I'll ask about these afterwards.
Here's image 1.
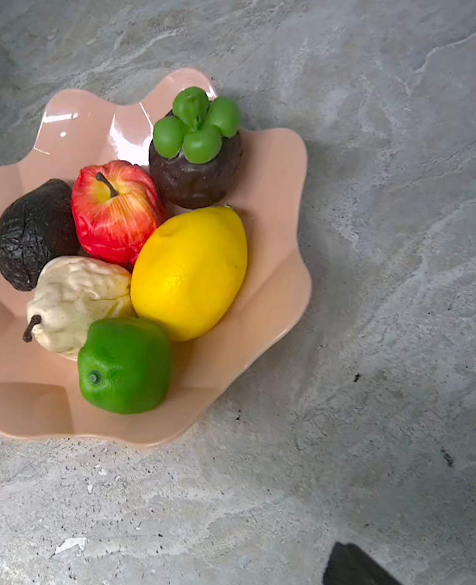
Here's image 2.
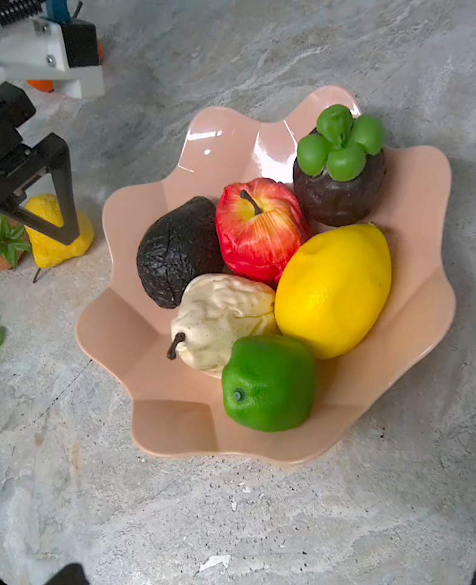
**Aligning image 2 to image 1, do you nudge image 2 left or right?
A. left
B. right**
A

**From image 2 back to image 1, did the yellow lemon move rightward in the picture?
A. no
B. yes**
A

